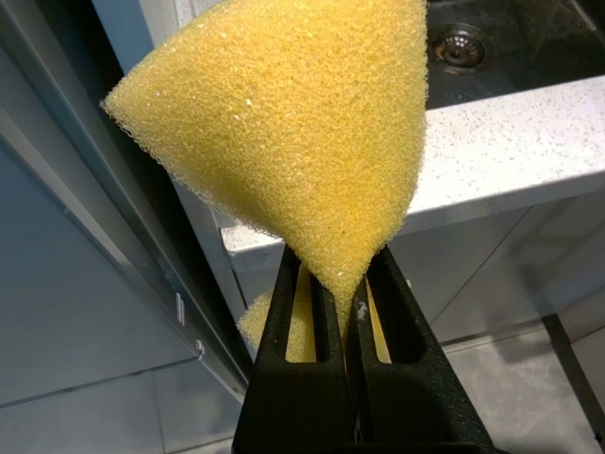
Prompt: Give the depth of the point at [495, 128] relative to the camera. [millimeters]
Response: around 427 millimeters

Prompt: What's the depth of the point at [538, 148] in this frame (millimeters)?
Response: around 416 millimeters

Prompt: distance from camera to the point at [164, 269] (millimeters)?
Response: around 316 millimeters

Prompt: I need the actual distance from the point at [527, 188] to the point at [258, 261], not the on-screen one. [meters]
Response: around 0.237 meters

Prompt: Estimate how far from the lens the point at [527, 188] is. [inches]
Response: around 15.8 inches

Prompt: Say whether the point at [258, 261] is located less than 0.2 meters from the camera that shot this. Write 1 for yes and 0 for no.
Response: 0

